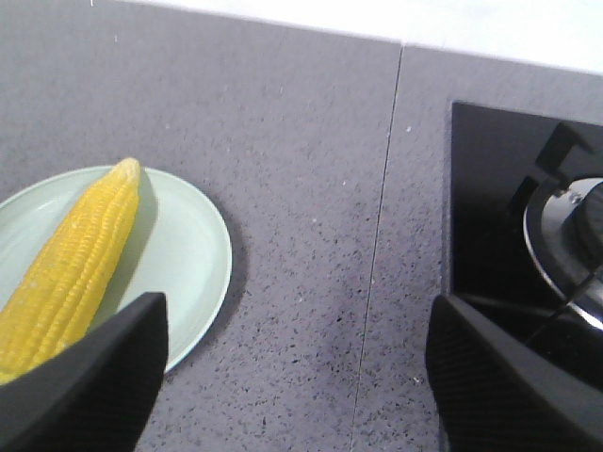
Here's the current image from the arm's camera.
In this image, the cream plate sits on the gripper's left.
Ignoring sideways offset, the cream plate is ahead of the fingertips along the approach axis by 0.222m.
